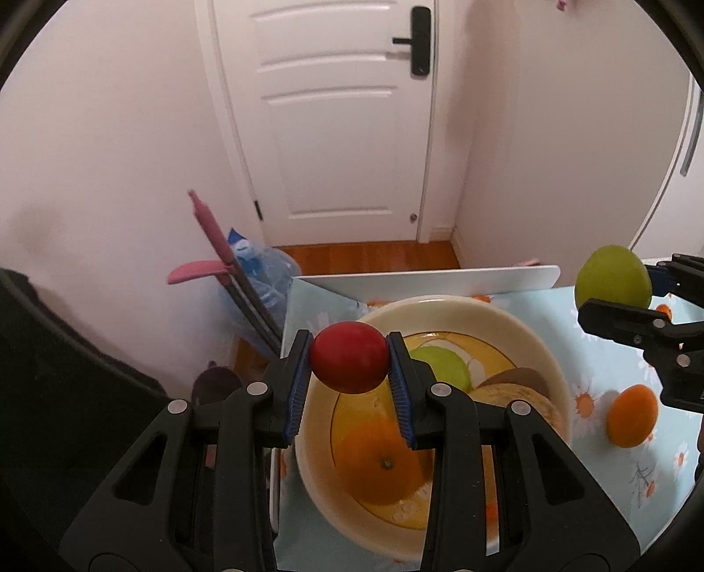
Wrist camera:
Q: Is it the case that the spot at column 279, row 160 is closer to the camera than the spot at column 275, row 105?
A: no
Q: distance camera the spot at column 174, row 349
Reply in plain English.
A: Close to 61.9 cm.
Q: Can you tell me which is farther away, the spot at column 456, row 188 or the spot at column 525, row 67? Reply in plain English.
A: The spot at column 456, row 188 is more distant.
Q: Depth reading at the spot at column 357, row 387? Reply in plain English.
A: It's roughly 9.9 cm from the lens.
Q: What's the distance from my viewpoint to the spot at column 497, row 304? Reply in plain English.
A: Maybe 23.2 cm.
